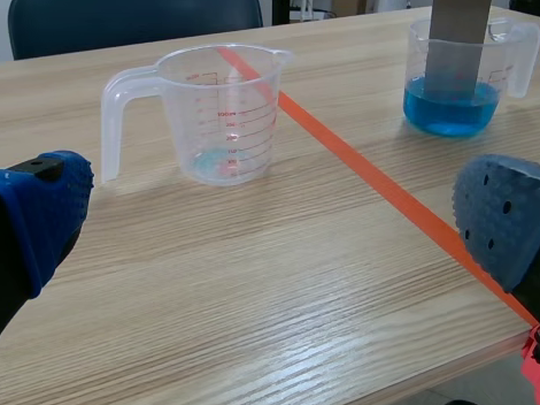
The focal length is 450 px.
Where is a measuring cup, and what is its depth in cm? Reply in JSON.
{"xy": [220, 90], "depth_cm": 28.7}
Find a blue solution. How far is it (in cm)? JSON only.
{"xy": [439, 116], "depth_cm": 38.7}
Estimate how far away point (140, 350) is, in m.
0.221
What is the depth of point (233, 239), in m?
0.290
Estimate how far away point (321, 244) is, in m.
0.284
